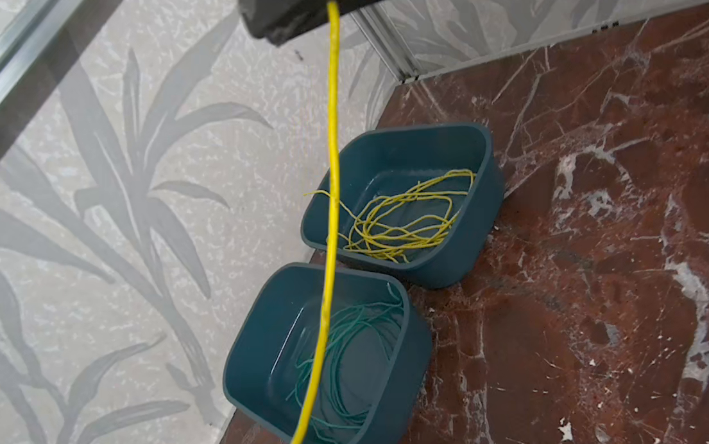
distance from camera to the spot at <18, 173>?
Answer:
45.3 centimetres
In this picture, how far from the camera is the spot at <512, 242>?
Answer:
41.9 centimetres
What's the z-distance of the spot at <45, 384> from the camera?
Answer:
46.3 centimetres
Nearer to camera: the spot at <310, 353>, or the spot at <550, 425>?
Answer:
the spot at <550, 425>
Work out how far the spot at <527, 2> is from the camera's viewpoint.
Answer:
60.1 centimetres
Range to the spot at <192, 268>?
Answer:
56.6 centimetres
